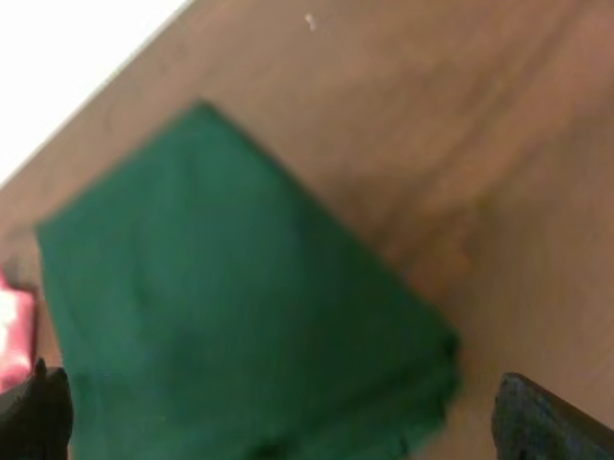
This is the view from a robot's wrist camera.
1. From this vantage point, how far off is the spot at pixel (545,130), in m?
0.246 m
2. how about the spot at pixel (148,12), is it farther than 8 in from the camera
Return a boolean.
True
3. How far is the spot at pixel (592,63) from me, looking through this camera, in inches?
9.9 in
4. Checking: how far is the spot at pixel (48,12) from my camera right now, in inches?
14.7 in
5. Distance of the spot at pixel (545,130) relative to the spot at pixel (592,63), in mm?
44 mm
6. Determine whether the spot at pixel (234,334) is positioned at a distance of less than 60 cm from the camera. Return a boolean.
True
